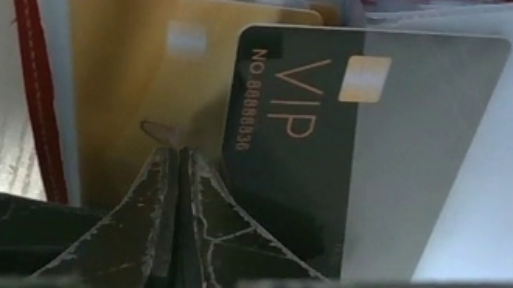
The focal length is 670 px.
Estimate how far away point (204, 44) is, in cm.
14.4
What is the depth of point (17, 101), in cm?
18.5
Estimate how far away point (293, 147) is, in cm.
14.0
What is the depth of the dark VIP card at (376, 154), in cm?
14.1
